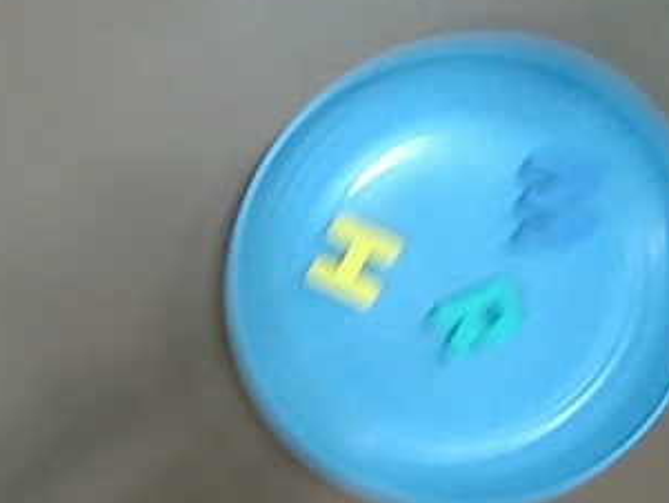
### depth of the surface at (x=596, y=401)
39.4 cm

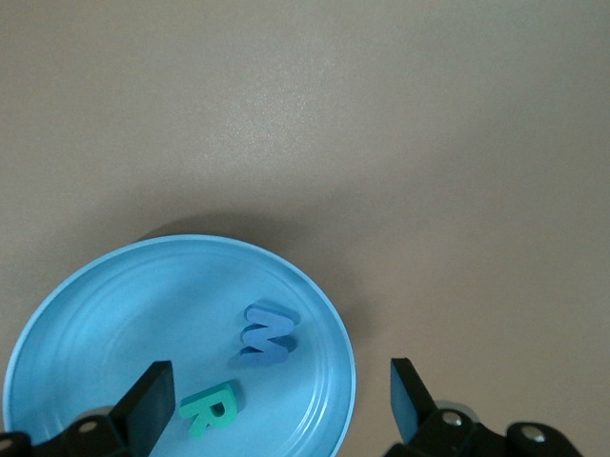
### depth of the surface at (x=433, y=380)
27.3 cm

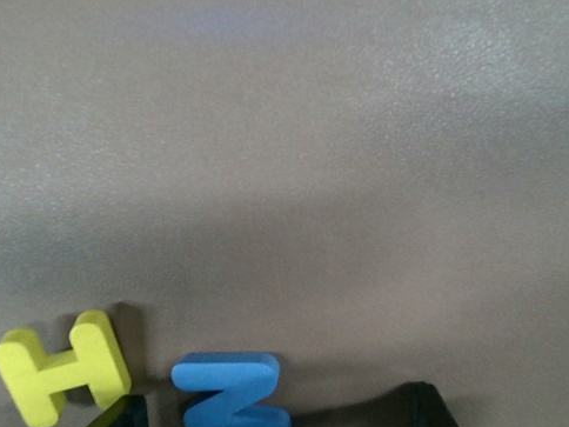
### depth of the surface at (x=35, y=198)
14.5 cm

